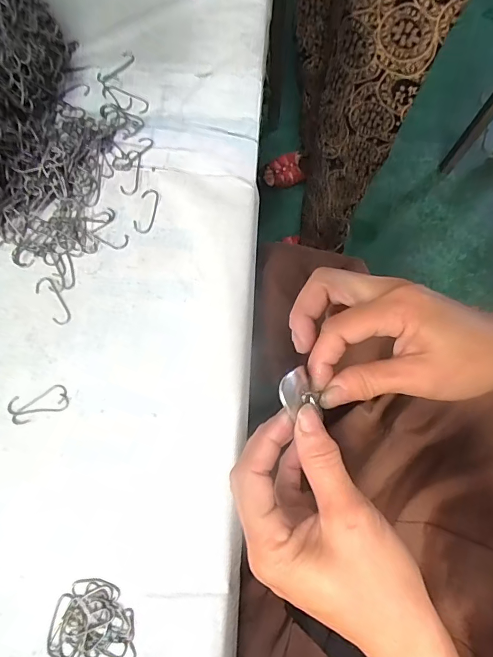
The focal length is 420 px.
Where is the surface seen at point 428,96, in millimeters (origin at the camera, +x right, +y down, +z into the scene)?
(575, -732, 1312)

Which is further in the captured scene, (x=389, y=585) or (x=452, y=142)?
(x=452, y=142)

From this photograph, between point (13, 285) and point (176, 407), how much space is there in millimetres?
168

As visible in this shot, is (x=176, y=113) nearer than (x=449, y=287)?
Yes

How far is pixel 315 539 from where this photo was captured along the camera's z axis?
0.194 m

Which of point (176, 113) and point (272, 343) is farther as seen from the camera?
point (272, 343)

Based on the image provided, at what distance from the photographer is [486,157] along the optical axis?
4.401 ft

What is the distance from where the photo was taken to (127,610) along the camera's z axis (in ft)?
0.928

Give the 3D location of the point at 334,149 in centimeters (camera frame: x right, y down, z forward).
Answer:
(16.5, -33.6, 78.0)

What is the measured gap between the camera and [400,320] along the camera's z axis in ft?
0.719

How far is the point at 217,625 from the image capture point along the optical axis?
281mm

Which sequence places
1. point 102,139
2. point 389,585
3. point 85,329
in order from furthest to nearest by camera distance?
point 102,139 > point 85,329 > point 389,585

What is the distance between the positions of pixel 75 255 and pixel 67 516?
0.203 metres

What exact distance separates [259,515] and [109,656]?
0.584ft

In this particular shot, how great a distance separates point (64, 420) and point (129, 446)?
0.054 metres

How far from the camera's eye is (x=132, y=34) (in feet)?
1.334

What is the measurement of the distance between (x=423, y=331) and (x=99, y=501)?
250mm

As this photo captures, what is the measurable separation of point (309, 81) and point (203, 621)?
97.8 centimetres

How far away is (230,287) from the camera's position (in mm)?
339

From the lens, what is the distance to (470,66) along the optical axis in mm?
1314

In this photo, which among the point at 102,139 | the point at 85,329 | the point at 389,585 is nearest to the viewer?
the point at 389,585

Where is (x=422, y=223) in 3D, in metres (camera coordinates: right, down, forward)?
(0.532, -0.317, 1.258)

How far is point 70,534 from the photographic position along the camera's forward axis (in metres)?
0.295
